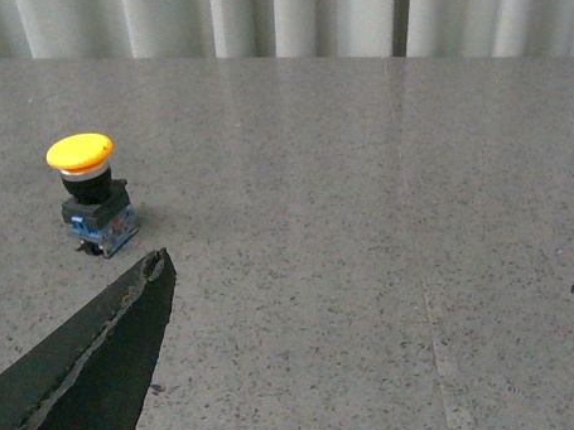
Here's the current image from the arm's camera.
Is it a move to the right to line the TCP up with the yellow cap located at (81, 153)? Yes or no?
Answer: No
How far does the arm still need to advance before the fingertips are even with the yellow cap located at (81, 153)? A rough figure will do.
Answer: 0.19 m
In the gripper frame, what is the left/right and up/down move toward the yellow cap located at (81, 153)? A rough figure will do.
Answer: 0.16 m left and 0.09 m down
